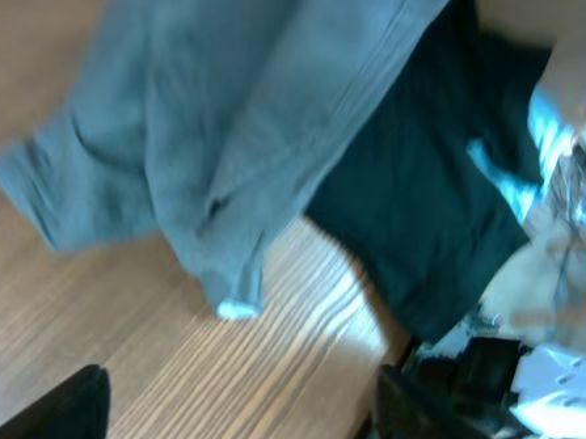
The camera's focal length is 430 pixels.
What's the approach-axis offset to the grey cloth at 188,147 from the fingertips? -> About 14.3 in.
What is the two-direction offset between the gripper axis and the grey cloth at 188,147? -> Move 2.3 in left and 1.6 in down.
